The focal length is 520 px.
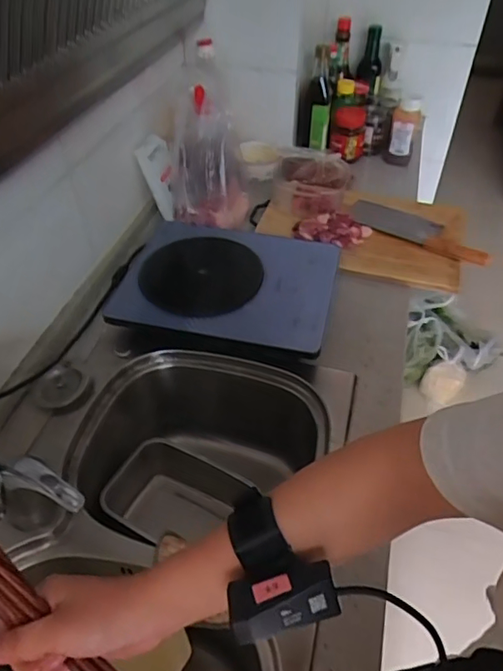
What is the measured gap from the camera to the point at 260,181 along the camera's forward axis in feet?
3.753

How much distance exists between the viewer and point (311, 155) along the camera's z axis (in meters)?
1.103

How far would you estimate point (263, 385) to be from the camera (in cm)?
78.9

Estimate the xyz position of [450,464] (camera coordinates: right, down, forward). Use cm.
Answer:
(11.9, 7.8, 31.2)

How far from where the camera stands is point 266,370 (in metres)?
0.787

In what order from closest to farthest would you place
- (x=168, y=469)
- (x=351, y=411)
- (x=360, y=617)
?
(x=360, y=617)
(x=351, y=411)
(x=168, y=469)

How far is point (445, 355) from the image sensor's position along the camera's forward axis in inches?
61.53

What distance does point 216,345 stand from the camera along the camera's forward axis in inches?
30.97

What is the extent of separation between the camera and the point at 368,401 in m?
0.770

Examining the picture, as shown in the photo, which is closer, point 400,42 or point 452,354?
point 400,42

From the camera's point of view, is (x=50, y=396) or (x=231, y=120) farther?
(x=231, y=120)

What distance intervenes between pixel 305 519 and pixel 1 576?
0.200 m

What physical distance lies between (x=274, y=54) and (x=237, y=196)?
0.292 m

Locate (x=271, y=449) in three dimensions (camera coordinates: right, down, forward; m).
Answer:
(0.034, 0.189, 0.863)

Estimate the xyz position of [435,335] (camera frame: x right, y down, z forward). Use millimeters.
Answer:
(549, 1, 1549)

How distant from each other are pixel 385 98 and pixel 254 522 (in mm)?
1164

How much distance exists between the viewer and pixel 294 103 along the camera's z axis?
1103 millimetres

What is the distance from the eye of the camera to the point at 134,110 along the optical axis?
1.031 metres

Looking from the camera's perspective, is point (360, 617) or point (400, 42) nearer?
point (360, 617)

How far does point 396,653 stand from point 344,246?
0.843 meters

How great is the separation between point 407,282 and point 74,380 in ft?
1.917

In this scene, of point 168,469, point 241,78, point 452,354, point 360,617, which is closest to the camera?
point 360,617
